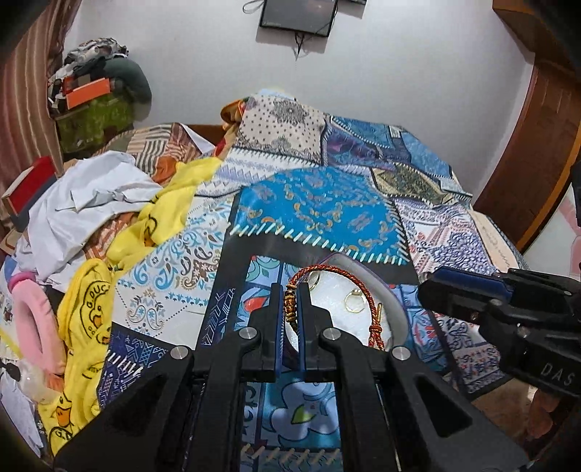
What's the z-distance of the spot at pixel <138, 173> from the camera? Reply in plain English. It's roughly 0.556 metres from the lens.
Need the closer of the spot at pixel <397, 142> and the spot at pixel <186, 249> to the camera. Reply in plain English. Looks like the spot at pixel <186, 249>.
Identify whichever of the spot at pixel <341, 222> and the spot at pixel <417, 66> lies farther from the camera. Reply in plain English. The spot at pixel <417, 66> is the more distant one.
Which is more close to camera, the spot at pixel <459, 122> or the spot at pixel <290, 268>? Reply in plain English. The closer one is the spot at pixel <290, 268>.
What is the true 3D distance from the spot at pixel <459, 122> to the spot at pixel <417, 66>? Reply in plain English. approx 0.606 metres
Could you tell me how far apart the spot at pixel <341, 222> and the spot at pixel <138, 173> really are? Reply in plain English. That's roughly 0.631 metres.
